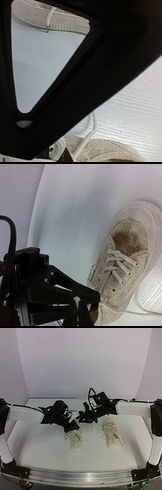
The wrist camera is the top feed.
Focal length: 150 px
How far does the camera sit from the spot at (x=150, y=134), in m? approximately 0.216 meters
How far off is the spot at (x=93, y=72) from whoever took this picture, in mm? approximately 39 millimeters
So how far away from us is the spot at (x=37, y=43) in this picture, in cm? approximately 23.7 centimeters
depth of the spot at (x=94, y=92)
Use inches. approximately 1.6 inches
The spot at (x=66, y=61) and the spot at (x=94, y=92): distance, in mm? approximately 197 millimeters
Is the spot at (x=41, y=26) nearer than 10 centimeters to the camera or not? no
